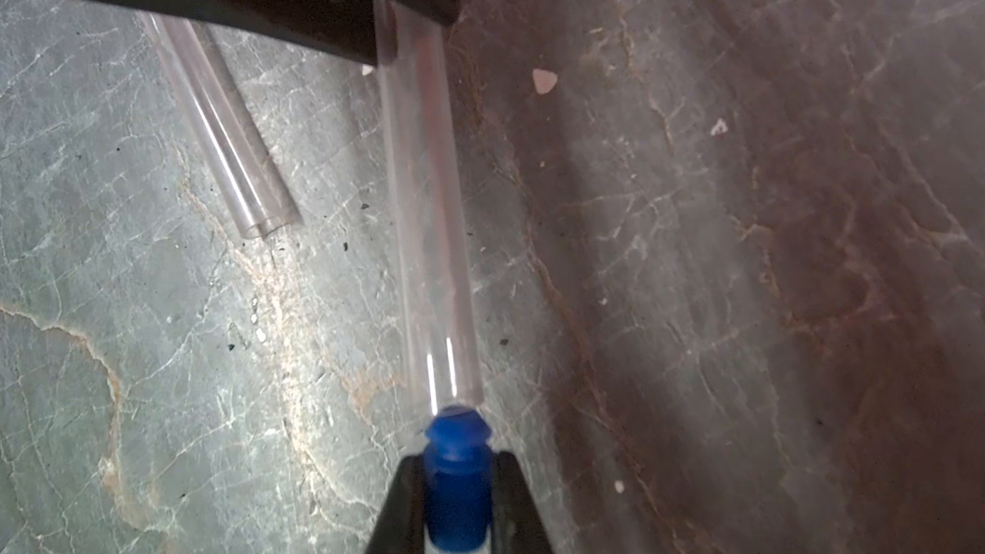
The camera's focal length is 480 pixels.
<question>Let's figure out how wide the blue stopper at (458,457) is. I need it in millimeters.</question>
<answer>It's about 12 millimeters across.</answer>
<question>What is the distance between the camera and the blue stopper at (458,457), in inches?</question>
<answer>It's about 3.5 inches away.</answer>
